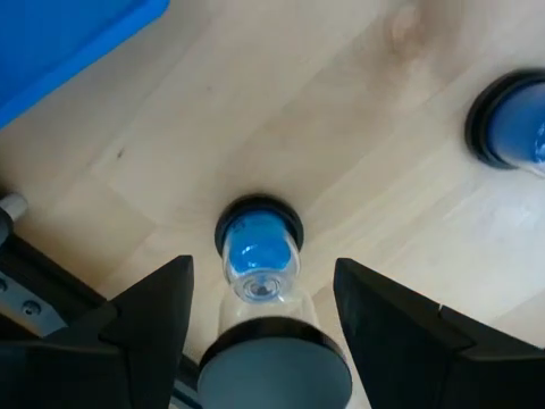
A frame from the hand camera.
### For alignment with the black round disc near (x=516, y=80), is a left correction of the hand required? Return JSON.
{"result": false}

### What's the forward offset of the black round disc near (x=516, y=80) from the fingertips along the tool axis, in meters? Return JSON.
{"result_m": 0.075}

